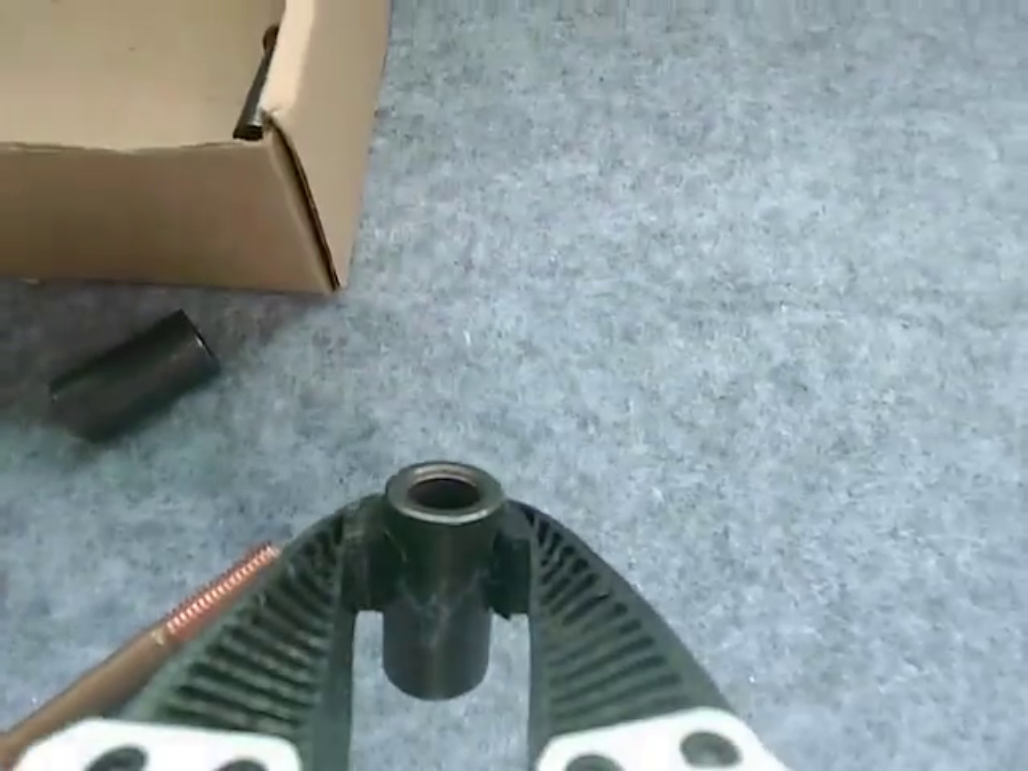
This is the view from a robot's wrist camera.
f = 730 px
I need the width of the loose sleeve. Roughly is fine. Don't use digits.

two centimetres

